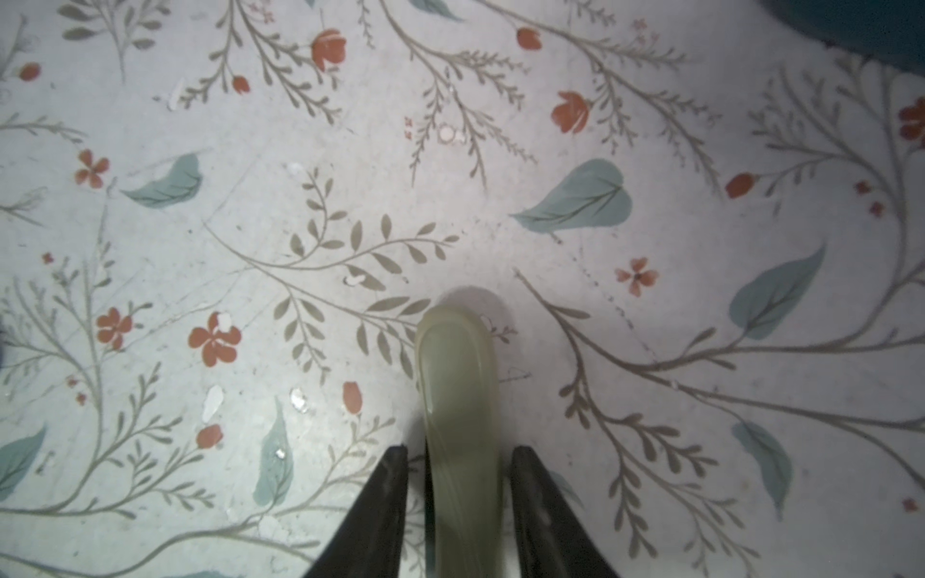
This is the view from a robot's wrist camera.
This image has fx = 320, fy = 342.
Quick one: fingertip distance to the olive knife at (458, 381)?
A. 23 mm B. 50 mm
A
